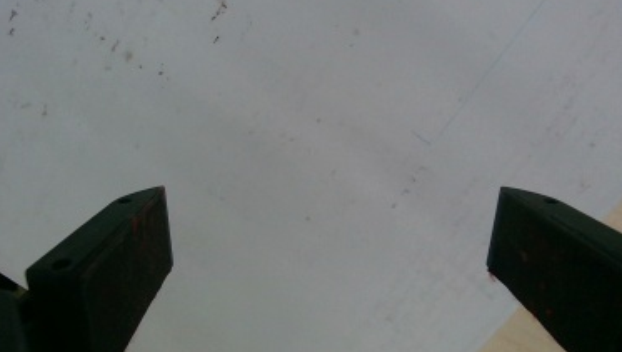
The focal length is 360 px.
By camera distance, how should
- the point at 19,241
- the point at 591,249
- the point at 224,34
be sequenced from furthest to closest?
the point at 19,241 > the point at 224,34 > the point at 591,249

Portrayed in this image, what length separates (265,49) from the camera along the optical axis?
21.4 cm

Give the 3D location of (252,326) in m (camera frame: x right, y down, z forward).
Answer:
(-0.040, 0.102, 0.243)

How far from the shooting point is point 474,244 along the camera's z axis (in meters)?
0.234

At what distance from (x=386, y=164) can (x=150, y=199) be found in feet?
0.533

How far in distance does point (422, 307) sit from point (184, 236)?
0.536 feet

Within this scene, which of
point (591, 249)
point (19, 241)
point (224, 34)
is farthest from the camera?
point (19, 241)

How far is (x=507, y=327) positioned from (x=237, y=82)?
0.799ft

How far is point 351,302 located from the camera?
24.0 cm

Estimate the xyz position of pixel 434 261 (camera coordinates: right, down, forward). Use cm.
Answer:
(7.9, 5.5, 23.5)

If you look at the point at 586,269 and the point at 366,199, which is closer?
the point at 586,269

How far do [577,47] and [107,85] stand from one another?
10.94 inches

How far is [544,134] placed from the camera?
0.223 metres

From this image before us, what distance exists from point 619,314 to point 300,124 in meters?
0.178

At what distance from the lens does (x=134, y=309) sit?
7.7 centimetres

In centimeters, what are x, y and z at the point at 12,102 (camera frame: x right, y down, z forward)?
(-18.7, -4.6, 21.8)

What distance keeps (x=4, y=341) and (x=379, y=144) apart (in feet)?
0.650

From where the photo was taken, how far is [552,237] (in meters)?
0.075

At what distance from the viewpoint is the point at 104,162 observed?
224mm

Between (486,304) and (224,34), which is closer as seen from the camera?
(224,34)

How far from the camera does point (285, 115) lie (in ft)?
0.721

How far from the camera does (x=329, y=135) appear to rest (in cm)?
22.2
